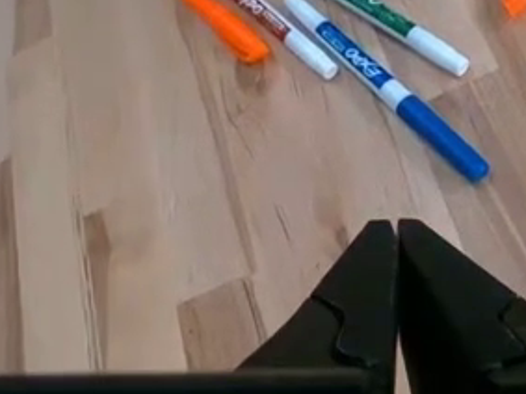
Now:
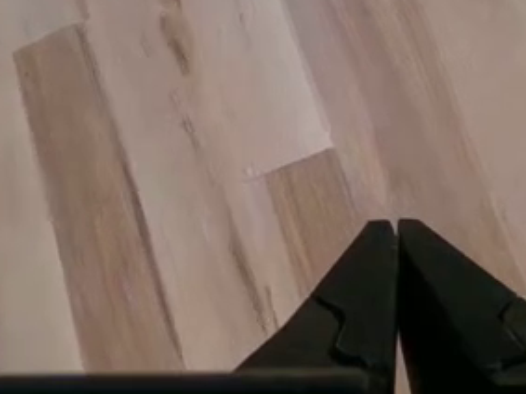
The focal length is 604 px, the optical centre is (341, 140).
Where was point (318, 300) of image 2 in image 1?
on the gripper
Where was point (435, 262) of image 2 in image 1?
on the gripper
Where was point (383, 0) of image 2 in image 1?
out of view
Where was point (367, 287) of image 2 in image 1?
on the gripper
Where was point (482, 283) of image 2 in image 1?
on the gripper
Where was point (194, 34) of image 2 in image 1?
hidden
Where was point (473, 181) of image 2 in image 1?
out of view
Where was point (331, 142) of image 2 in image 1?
out of view
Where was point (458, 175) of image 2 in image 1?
out of view
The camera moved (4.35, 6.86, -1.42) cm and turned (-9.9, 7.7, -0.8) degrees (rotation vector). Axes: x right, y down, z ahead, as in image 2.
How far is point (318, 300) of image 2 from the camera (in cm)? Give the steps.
Same point in image 1: it moves with the camera, so can't triangulate
Depth by eye ≈ 7.3 cm
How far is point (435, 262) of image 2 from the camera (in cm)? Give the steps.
Same point in image 1: it moves with the camera, so can't triangulate
Depth by eye ≈ 8.5 cm
